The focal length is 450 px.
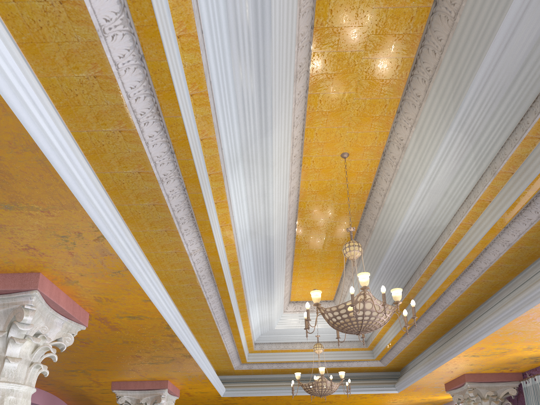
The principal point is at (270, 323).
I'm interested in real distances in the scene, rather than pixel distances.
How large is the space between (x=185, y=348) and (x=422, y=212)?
3.49m

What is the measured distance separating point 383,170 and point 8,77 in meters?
4.06

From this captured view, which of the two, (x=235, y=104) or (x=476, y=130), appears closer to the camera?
(x=235, y=104)

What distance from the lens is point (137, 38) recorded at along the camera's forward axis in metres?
2.49

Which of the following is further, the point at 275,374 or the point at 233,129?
the point at 275,374

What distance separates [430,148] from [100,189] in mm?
3085

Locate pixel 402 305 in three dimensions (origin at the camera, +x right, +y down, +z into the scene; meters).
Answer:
(2.13, -0.30, 7.24)

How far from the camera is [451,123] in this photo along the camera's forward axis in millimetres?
3921

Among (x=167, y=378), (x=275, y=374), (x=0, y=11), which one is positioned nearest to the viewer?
(x=0, y=11)

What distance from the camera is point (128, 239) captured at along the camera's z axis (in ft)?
11.5

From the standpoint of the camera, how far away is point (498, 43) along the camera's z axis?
319cm

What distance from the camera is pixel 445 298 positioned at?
20.6 ft

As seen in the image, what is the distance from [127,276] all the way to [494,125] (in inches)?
134

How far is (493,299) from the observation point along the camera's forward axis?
20.2 ft

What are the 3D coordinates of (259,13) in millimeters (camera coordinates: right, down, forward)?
(-67, -2022, 2941)

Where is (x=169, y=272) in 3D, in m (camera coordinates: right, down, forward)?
(-1.16, -0.58, 5.17)

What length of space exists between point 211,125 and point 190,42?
702 mm

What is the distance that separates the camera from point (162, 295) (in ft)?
15.0

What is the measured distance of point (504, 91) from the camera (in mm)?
3559

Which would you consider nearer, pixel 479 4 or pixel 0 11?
pixel 0 11

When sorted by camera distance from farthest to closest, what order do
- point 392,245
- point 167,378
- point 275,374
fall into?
1. point 275,374
2. point 167,378
3. point 392,245

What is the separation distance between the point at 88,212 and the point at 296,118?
2298 millimetres

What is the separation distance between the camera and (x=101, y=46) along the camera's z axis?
2420mm
